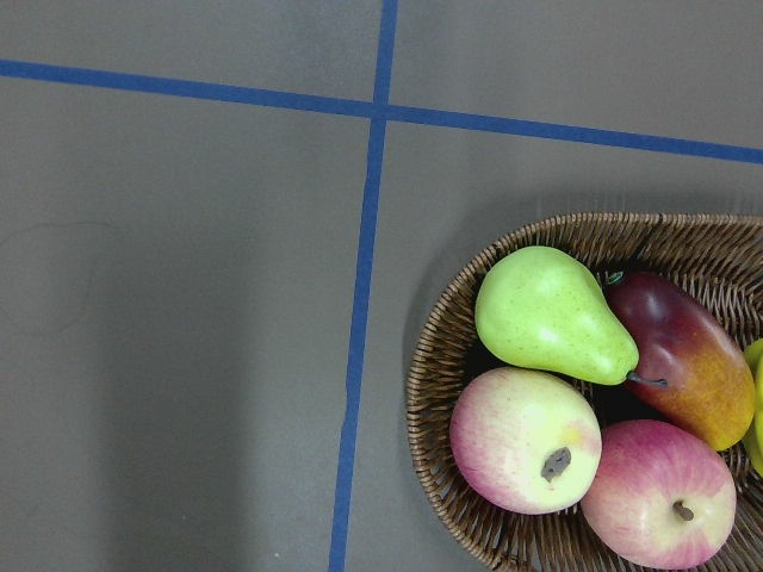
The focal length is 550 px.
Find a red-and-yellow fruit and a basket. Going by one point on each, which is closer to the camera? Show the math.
Red-and-yellow fruit: at (684, 358), depth ~ 30.8 cm
Basket: at (440, 358), depth ~ 34.0 cm
Comparison: 30.8 < 34.0
Closer to the camera: red-and-yellow fruit
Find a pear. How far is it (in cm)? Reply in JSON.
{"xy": [551, 314], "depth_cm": 29.9}
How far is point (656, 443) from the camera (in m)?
0.310
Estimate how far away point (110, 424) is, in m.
0.346
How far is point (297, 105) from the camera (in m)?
0.352
